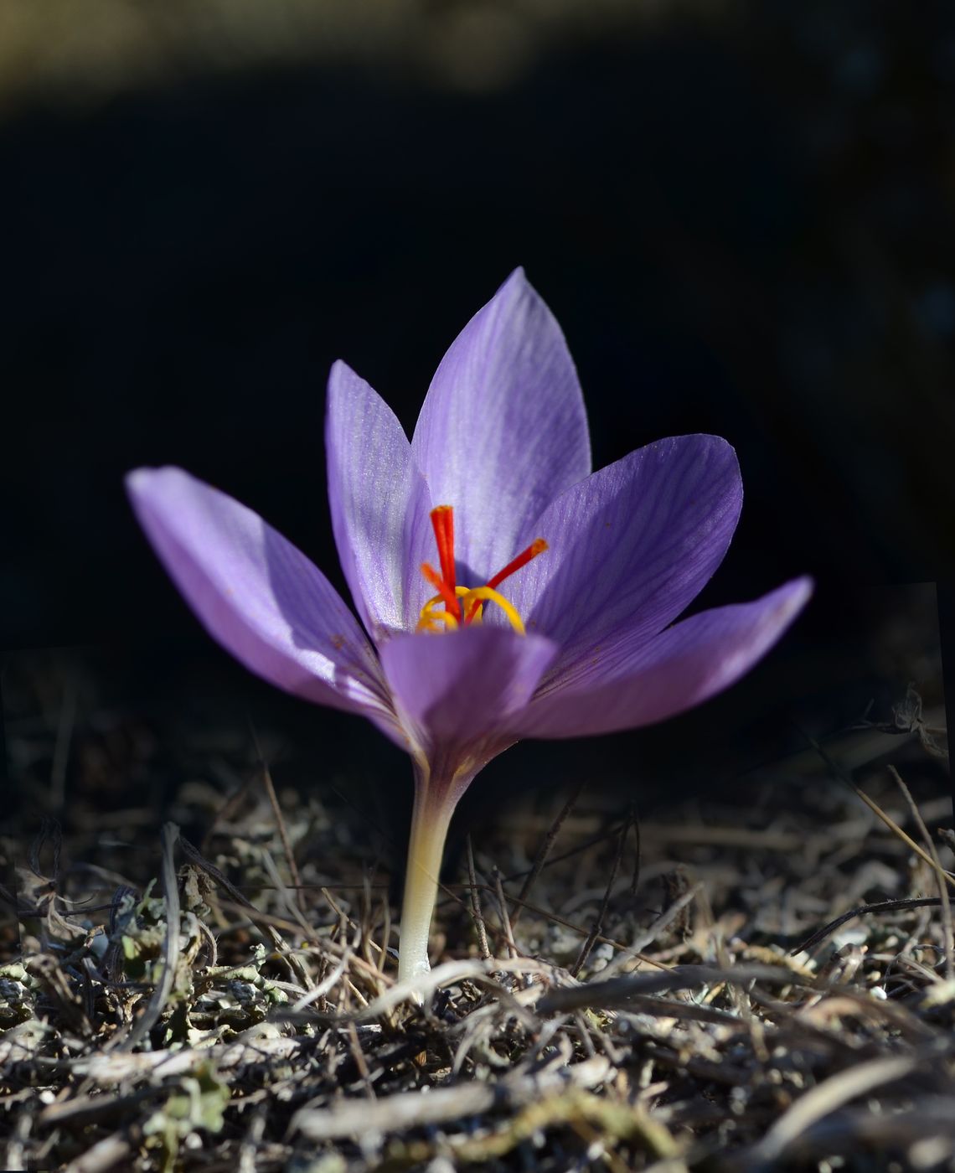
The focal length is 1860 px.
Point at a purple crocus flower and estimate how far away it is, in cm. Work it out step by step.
Location: (479, 539)
Opposite edges: (179, 586), (807, 580)
Span in the image = √((807 − 179)² + (586 − 580)²) = 628 px
Actual span ≈ 5.8 cm
Depth = focal length × actual span ÷ span in the image = 1860 × 5.8 ÷ 628 = 17.2 cm
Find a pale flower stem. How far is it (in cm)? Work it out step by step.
Location: (421, 880)
Opposite edges: (407, 979), (426, 783)
Span in the image = √((426 − 407)² + (979 − 783)²) = 197 px
Actual span ≈ 1.8 cm
Depth = focal length × actual span ÷ span in the image = 1860 × 1.8 ÷ 197 = 17.0 cm
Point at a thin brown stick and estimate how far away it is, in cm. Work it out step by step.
Location: (280, 821)
Opposite edges: (251, 723), (303, 911)
Span in the image = √((303 − 251)² + (911 − 723)²) = 195 px
Actual span ≈ 2.0 cm
Depth = focal length × actual span ÷ span in the image = 1860 × 2.0 ÷ 195 = 19.1 cm
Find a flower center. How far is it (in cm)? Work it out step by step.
Location: (465, 596)
Opposite edges: (432, 509), (521, 635)
Span in the image = √((521 − 432)² + (635 − 509)²) = 154 px
Actual span ≈ 1.4 cm
Depth = focal length × actual span ÷ span in the image = 1860 × 1.4 ÷ 154 = 16.9 cm
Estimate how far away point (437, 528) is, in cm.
17.1
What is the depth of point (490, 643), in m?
0.146
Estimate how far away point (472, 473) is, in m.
0.183
